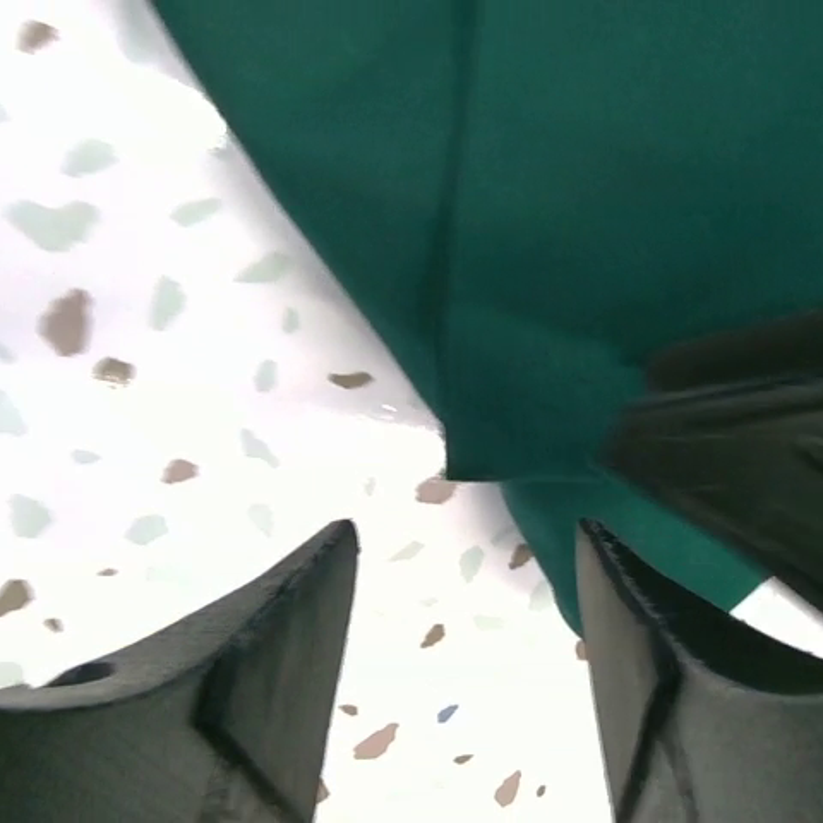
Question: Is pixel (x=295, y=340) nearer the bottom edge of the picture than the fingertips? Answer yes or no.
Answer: No.

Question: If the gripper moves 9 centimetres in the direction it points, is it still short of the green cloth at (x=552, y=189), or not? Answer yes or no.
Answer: Yes.

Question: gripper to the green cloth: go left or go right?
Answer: right

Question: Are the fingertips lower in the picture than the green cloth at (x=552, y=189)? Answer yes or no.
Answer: Yes.

